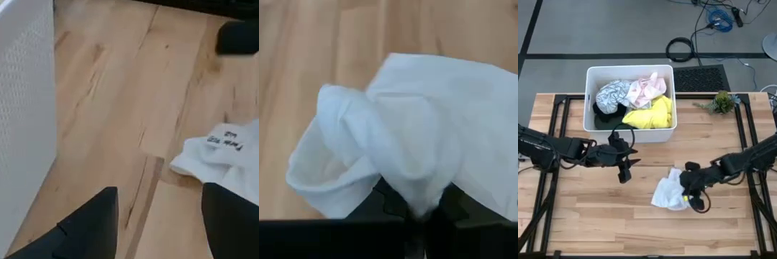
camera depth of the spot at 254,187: 31 cm
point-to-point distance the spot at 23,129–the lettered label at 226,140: 22 cm
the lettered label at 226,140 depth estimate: 35 cm
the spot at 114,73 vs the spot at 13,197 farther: the spot at 114,73
